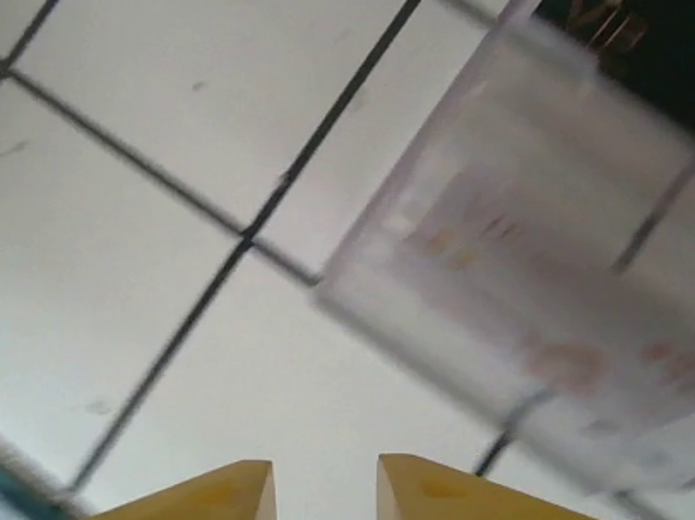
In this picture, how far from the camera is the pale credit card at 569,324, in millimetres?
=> 209 mm
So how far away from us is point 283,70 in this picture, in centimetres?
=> 21.5 cm
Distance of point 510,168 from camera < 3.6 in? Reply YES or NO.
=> NO
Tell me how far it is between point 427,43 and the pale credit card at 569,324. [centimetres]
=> 9.8 cm
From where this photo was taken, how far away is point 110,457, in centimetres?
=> 21.0 cm
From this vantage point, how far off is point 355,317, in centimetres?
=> 21.0 cm
